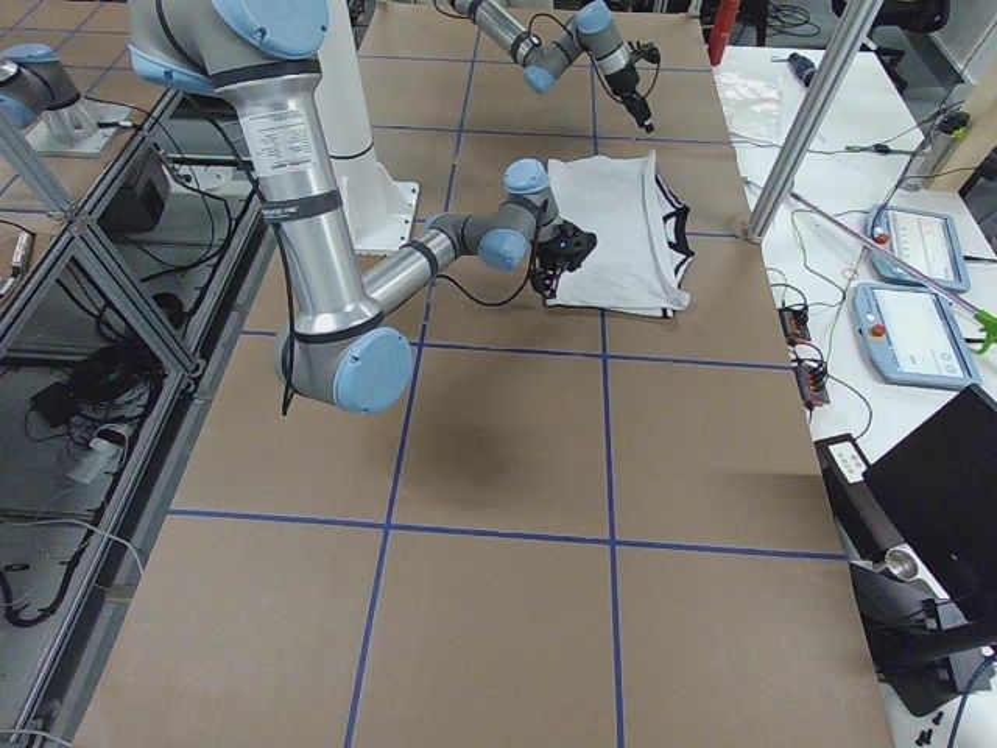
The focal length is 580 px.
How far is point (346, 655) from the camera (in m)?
0.905
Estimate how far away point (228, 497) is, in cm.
105.6
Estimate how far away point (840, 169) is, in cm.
178.7
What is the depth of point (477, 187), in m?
1.563
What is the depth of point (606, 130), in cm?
171.5
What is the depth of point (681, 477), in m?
1.076
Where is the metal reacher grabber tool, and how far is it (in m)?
(985, 321), 1.339 m
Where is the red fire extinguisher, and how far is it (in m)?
(723, 22), 2.023 m
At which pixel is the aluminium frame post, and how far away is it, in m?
(827, 94), 1.117 m
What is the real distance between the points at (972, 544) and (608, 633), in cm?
55.1
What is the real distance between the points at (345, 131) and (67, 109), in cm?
105.0
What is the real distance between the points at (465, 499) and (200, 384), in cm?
156.7
